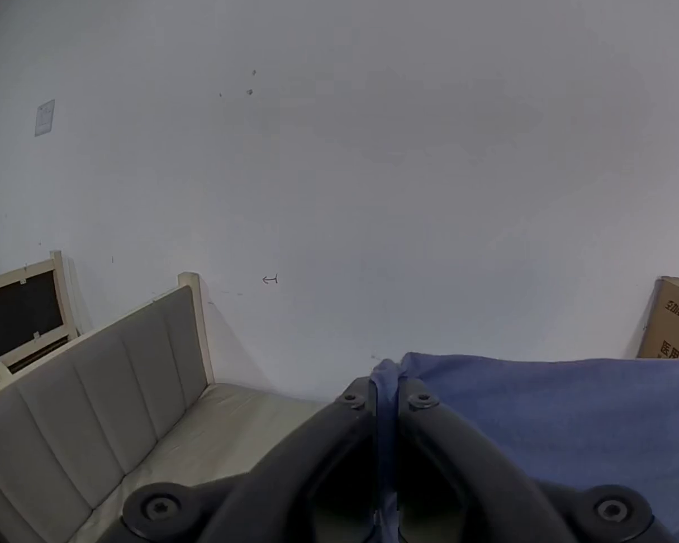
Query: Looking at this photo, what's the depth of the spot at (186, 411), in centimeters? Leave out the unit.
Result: 89.8
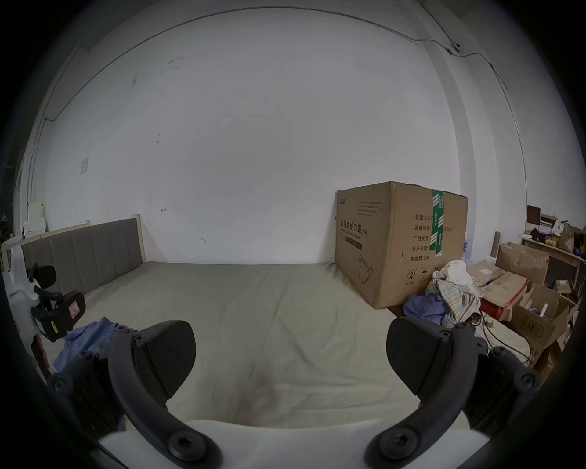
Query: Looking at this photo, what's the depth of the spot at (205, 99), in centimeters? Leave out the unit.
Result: 92.7
